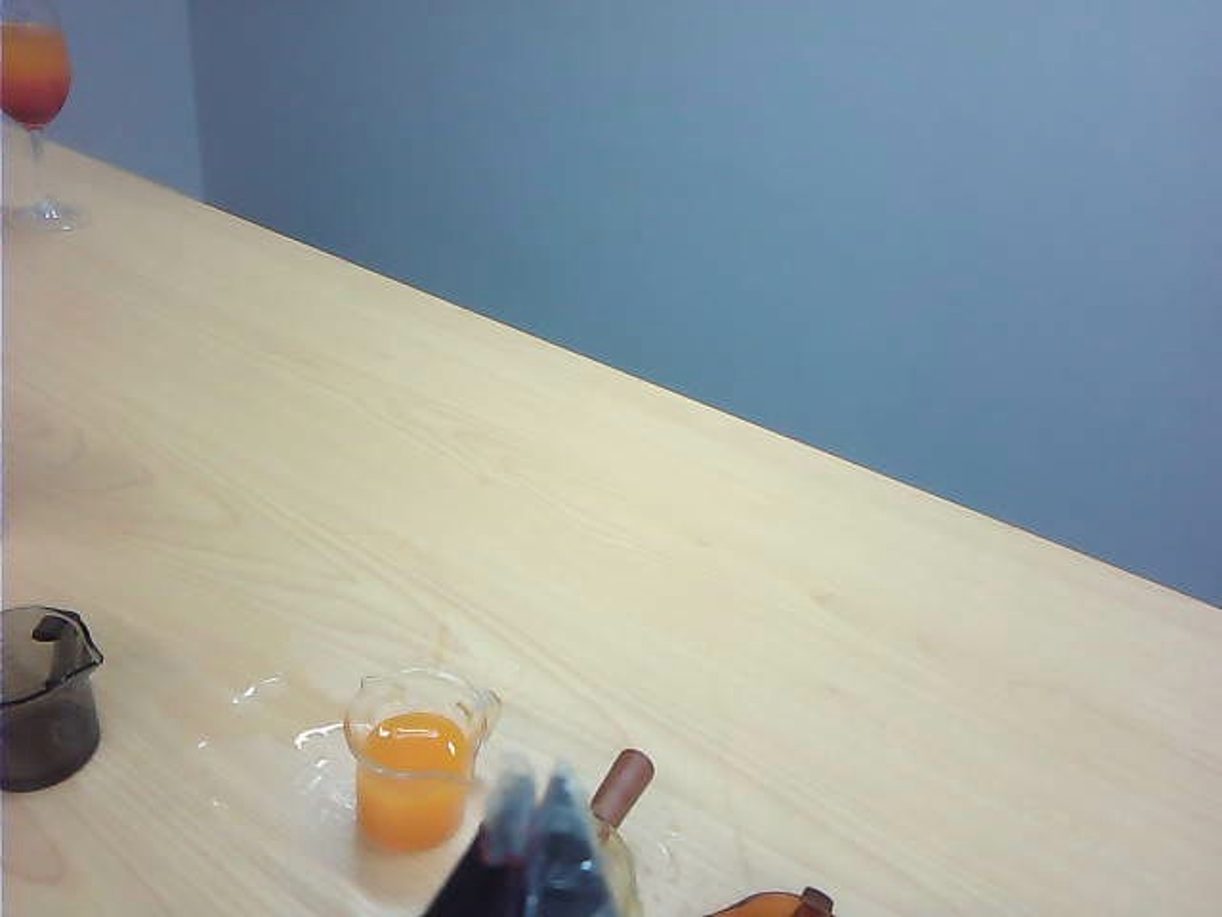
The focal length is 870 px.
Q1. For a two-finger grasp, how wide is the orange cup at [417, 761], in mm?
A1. ~64 mm

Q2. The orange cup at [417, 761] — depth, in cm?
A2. ~38.2 cm

